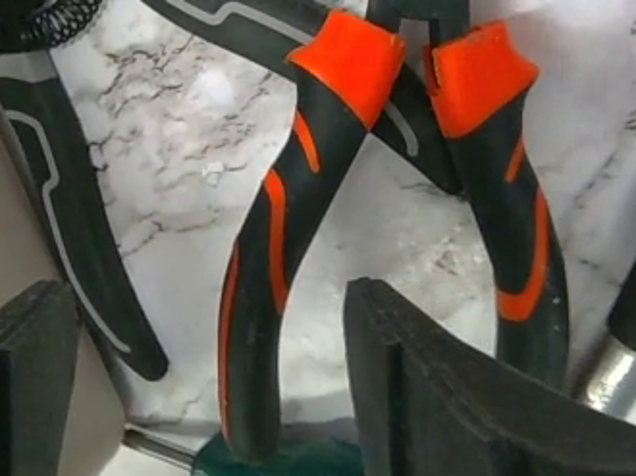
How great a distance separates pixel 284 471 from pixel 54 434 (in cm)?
8.2

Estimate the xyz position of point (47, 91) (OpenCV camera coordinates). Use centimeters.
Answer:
(-7.3, -4.0, 19.8)

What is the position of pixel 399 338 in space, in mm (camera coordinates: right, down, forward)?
(11, 14, 110)

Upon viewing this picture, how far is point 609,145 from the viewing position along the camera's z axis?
0.158m

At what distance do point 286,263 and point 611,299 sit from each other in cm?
7.2

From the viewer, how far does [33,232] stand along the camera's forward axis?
8.30 inches

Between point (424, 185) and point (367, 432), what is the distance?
0.065 meters

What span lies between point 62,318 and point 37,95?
0.088 m

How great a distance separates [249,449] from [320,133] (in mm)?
70

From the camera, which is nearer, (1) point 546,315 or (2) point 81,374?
(1) point 546,315

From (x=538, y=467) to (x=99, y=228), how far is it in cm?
17.2

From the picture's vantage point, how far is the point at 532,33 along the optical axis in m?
0.156

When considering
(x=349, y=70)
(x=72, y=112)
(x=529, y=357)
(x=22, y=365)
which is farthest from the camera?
(x=72, y=112)

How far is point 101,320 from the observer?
217mm

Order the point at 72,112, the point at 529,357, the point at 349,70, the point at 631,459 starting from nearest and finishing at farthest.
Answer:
1. the point at 631,459
2. the point at 349,70
3. the point at 529,357
4. the point at 72,112

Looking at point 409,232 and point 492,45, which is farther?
point 409,232

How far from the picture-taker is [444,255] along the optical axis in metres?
0.181

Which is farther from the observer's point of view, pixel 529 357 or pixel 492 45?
pixel 529 357

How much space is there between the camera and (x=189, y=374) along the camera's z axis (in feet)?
0.741

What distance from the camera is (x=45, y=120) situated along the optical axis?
7.80 inches

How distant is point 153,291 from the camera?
0.219m

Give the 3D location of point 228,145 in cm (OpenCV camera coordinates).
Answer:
(-2.3, -2.4, 19.2)

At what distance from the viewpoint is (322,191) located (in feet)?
0.491
